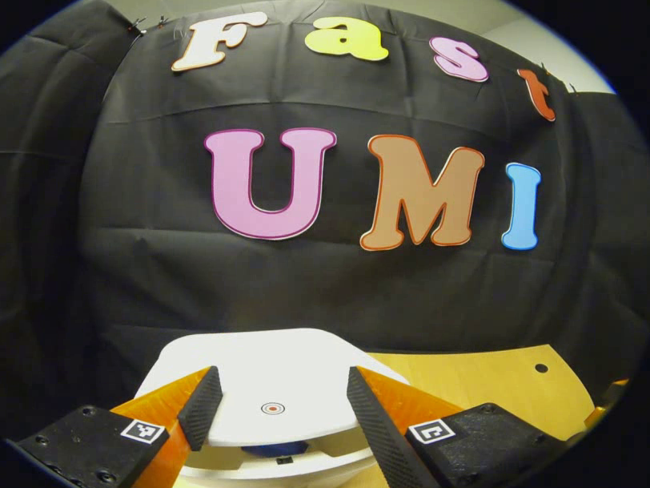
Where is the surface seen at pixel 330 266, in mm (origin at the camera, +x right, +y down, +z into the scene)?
(13, 62, 617)

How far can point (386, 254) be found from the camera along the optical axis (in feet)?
2.00

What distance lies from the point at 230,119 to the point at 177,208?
0.29 meters

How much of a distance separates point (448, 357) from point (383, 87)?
840 millimetres

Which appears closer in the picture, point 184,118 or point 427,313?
point 184,118

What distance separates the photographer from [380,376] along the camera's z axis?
0.428 feet

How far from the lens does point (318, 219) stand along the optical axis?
1.929ft

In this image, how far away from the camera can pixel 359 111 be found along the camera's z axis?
0.53m

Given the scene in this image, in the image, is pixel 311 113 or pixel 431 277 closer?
pixel 311 113

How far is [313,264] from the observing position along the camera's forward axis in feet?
2.02

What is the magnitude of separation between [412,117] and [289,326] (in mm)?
706

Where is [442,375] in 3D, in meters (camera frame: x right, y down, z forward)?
(0.315, 0.370, 0.519)

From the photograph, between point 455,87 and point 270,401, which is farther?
point 455,87

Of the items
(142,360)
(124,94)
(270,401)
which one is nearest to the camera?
(270,401)

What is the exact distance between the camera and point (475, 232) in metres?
0.60

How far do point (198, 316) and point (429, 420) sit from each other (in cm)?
72.3

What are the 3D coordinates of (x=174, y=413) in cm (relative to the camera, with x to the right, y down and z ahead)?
(-6.3, 8.6, 7.3)

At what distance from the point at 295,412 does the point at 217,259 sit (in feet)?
1.78

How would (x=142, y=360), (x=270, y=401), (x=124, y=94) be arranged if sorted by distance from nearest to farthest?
(x=270, y=401), (x=124, y=94), (x=142, y=360)

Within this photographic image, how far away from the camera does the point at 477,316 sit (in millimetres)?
646

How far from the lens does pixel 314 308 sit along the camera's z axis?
651 mm

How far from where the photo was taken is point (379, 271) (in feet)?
2.05

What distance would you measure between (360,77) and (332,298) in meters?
0.66
